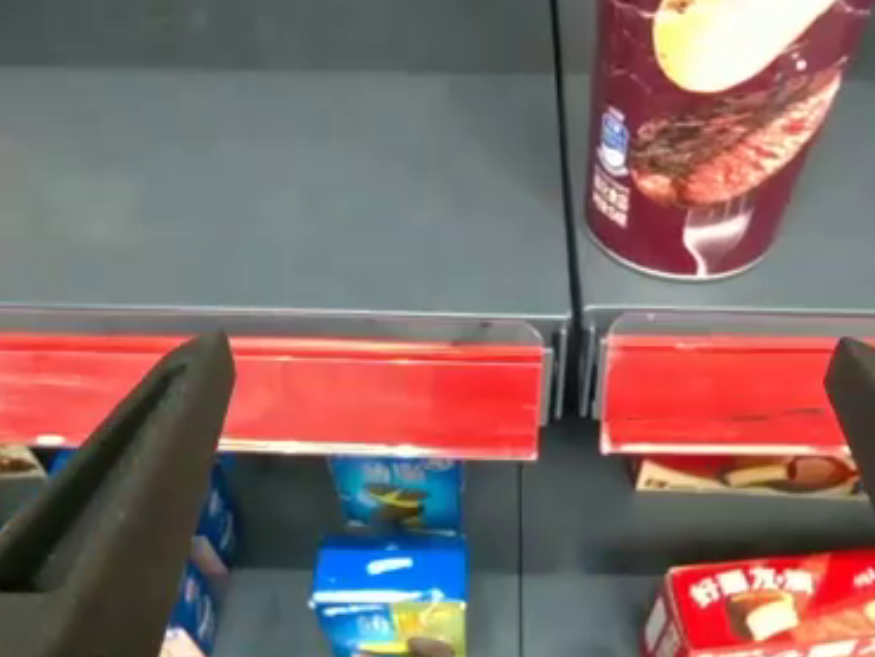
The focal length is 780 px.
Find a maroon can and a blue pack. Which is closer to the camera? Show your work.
Maroon can: pixel (729, 29), depth: about 18.3 cm
Blue pack: pixel (392, 582), depth: about 47.3 cm
Depths: 18.3 < 47.3
Answer: maroon can
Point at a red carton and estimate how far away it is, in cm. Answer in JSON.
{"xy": [797, 622], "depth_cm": 47.6}
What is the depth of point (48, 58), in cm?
33.7
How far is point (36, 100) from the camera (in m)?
0.317
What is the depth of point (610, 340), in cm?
23.1
